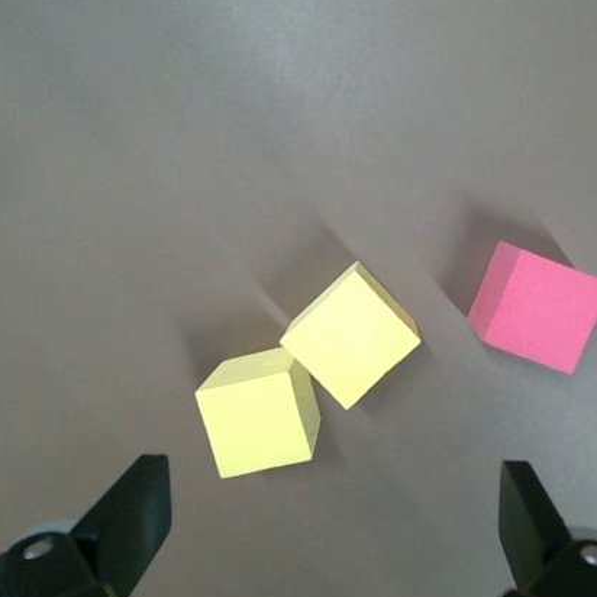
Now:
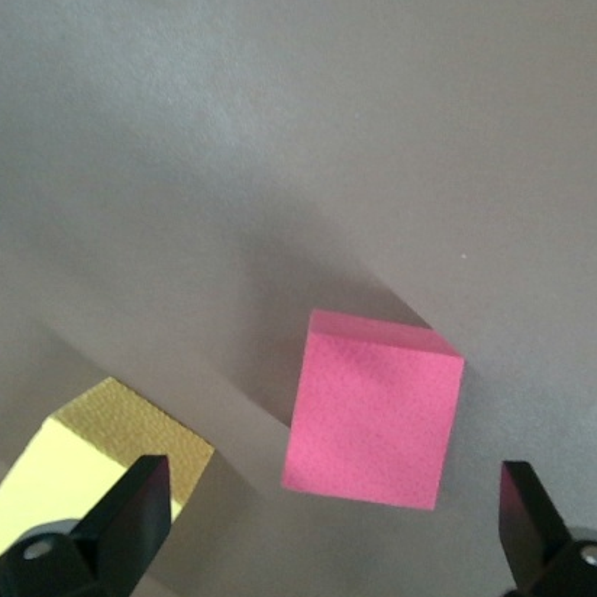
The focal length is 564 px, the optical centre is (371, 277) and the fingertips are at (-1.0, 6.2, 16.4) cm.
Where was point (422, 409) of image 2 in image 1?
[578, 310]
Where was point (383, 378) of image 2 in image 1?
[557, 285]
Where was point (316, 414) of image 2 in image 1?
[515, 299]
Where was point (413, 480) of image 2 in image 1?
[563, 352]
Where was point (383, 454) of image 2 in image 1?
[548, 332]
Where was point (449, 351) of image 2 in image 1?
out of view
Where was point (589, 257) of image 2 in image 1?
out of view
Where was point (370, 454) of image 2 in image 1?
[540, 330]
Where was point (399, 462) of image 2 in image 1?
[557, 339]
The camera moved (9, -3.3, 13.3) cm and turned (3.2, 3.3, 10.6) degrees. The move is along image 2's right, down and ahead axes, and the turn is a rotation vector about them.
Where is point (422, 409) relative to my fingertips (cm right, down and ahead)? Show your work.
In image 1: (578, 310)
Lens distortion: small
Without the rotation = (578, 310) rotated by (-3.2, -3.3, -10.6) degrees = (548, 305)
Parallax in x = 548 - 422 = 126 px
Pixels from centre = 548 - 371 = 177 px
Depth = (focal length * move right - pixels from centre * move ahead) / parallax = (564 * 9 - 177 * 13.3) / 126 = (5076 - 2354.1) / 126 = 2721.9 / 126 = 21.6 cm
Right of the camera = (x - centre x) * depth / focal length = (422 - 371) * 21.6 / 564 = 2.0 cm
Down from the camera = (y - centre y) * depth / focal length = (409 - 277) * 21.6 / 564 = 5.1 cm
From the fingertips = (right, down, depth) - fingertips = (2.0, 5.1, 21.6) - (-1.0, 6.2, 16.4) = (3.0, -1.1, 5.2) cm
Would closing now pinch that exact spot? no
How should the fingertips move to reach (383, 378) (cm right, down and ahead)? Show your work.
In image 1: (557, 285)
Lens distortion: small
Without the rotation = (557, 285) rotated by (-3.2, -3.3, -10.6) degrees = (523, 285)
Parallax in x = 523 - 383 = 140 px
Pixels from centre = 523 - 371 = 152 px
Depth = (focal length * move right - pixels from centre * move ahead) / parallax = (564 * 9 - 152 * 13.3) / 140 = (5076 - 2021.6) / 140 = 3054.4 / 140 = 21.8 cm
Right of the camera = (x - centre x) * depth / focal length = (383 - 371) * 21.8 / 564 = 0.5 cm
Down from the camera = (y - centre y) * depth / focal length = (378 - 277) * 21.8 / 564 = 3.9 cm
From the fingertips = (right, down, depth) - fingertips = (0.5, 3.9, 21.8) - (-1.0, 6.2, 16.4) = (1.5, -2.3, 5.4) cm
Would closing now pinch that exact spot? no
